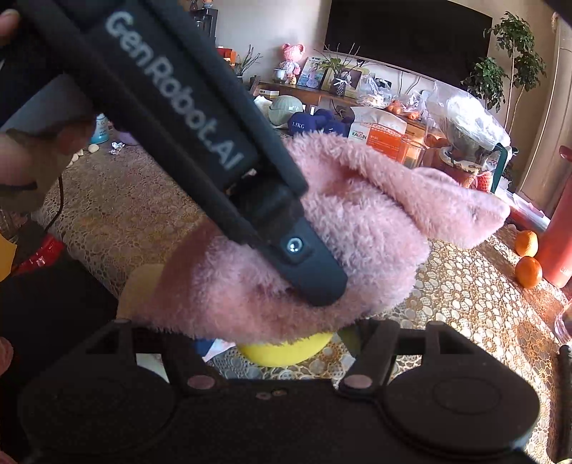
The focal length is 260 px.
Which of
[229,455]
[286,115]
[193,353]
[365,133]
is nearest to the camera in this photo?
[229,455]

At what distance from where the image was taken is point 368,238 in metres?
0.10

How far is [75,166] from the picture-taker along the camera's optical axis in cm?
37.1

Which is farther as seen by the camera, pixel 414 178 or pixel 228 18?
pixel 228 18

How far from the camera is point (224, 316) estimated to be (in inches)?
3.64

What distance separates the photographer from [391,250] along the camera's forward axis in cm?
10.5

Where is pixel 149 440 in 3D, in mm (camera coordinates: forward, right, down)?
(35, -24, 37)

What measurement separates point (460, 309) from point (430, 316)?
47 millimetres

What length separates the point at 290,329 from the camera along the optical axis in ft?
0.34

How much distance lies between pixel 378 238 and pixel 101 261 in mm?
245

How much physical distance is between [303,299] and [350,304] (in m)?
0.02

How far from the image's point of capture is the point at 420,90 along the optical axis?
1.55m

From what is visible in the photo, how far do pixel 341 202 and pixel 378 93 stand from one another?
1779 millimetres

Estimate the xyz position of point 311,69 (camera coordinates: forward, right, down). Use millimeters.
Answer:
(1867, 261, -1444)

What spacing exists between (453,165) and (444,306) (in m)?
0.37

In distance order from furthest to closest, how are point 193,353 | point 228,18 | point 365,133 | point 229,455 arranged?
1. point 228,18
2. point 365,133
3. point 193,353
4. point 229,455

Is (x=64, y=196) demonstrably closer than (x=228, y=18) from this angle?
Yes

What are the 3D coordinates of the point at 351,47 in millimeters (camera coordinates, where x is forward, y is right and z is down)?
(1569, 546, -1488)

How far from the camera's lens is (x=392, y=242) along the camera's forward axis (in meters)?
0.10

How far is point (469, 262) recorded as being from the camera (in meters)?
0.29

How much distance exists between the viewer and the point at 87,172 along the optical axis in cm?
35.3

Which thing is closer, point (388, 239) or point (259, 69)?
point (388, 239)

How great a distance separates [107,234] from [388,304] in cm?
27.6
